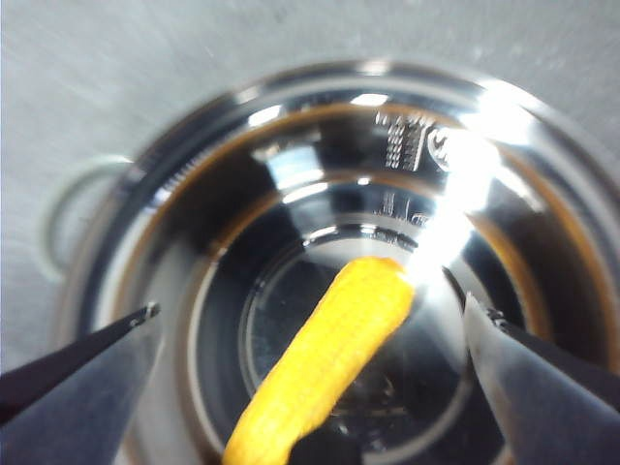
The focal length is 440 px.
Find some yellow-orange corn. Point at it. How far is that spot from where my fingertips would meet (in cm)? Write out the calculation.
Where the fingertips would meet: pixel (317, 315), depth ≈ 13.4 cm
Yellow-orange corn: pixel (328, 363), depth ≈ 20.6 cm
Ahead = object depth - fingertip depth = 20.6 - 13.4 = 7.2 cm
Right of the fingertips ≈ 0.5 cm
Down from the fingertips ≈ 3.7 cm
Total distance = √(ahead² + right² + down²) = √(7.2² + 0.5² + 3.7²) = 8.1 cm
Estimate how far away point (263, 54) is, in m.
0.393
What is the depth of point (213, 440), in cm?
21.9
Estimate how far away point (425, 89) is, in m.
0.204
